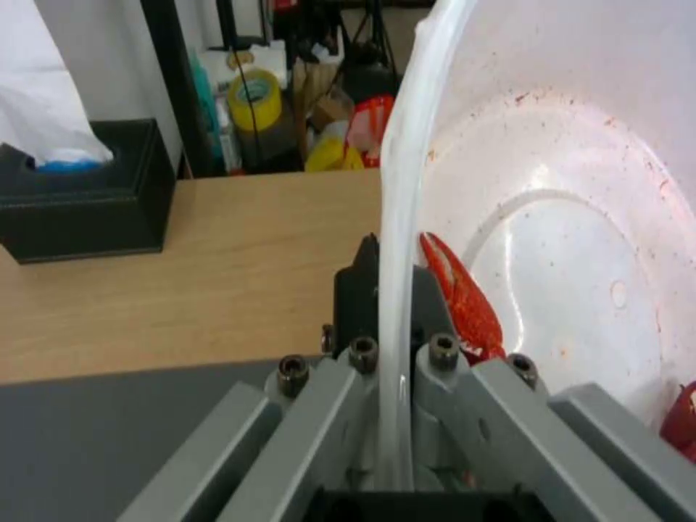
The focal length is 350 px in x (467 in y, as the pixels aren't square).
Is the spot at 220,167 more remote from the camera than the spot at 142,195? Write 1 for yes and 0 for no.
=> 1
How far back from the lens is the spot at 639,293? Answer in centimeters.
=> approximately 19.0 cm
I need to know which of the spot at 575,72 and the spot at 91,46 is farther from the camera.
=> the spot at 91,46
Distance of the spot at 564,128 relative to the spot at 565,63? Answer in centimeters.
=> approximately 2.5 cm
